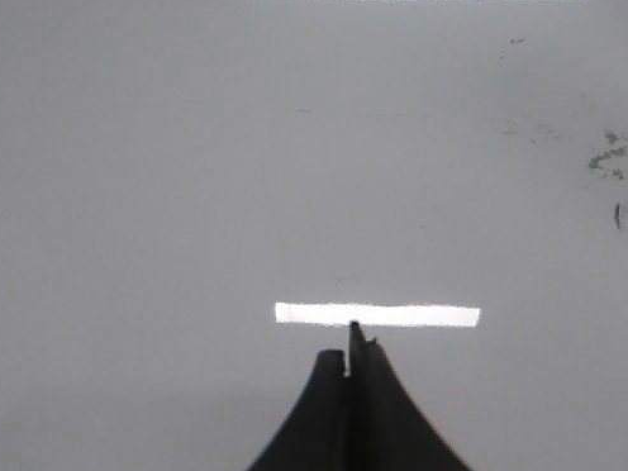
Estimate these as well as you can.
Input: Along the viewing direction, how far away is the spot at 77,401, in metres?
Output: About 0.338 m.
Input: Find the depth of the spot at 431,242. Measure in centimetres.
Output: About 34.9 cm.
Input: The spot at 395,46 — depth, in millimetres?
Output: About 376 mm.
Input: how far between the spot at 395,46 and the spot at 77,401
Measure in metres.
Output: About 0.269 m.
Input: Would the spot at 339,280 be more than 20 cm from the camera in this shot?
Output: Yep.
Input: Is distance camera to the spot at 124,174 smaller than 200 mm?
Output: Nope.
